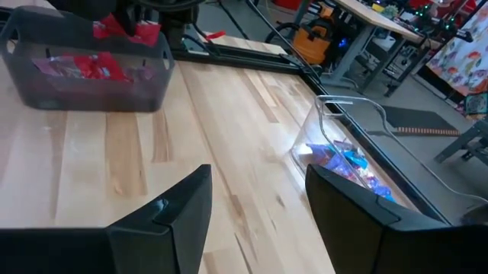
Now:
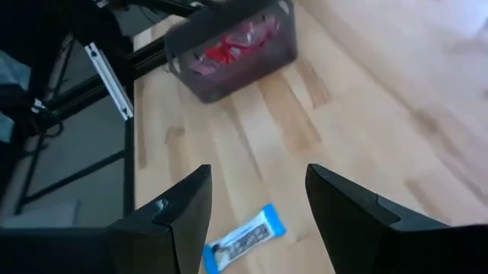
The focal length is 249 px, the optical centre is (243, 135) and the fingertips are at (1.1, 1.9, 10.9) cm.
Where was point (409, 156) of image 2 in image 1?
[215, 230]
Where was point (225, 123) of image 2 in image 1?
[41, 139]
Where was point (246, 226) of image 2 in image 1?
out of view
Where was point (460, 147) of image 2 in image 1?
[252, 233]
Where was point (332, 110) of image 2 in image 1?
[168, 170]
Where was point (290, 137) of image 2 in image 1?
[115, 180]
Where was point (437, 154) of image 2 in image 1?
[236, 234]
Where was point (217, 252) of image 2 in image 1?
out of view
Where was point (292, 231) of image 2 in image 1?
out of view
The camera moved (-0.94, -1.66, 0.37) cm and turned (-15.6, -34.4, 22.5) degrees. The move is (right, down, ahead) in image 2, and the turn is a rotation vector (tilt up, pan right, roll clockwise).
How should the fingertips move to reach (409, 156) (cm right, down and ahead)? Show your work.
Same point in image 1: (215, 230)
Lens distortion: small, but the parallax is too slight for a reliable depth
Estimated depth ≈ 25.6 cm
Right of the camera ≈ 17.3 cm
Down from the camera ≈ 2.2 cm
From the fingertips = (right, down, depth) - fingertips = (17.3, 2.2, 25.6) - (1.1, 1.9, 10.9) = (16.2, 0.3, 14.7) cm
If I closed now, would that point be between the fingertips? no
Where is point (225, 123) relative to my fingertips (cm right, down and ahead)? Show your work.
Same point in image 1: (41, 139)
Lens distortion: small, but the parallax is too slight for a reliable depth
Estimated depth ≈ 37.2 cm
Right of the camera = (x - centre x) * depth / focal length = (225 - 243) * 37.2 / 249 = -2.7 cm
Down from the camera = (y - centre y) * depth / focal length = (123 - 135) * 37.2 / 249 = -1.8 cm
From the fingertips = (right, down, depth) - fingertips = (-2.7, -1.8, 37.2) - (1.1, 1.9, 10.9) = (-3.8, -3.7, 26.3) cm
If I closed now, would that point be between the fingertips? no
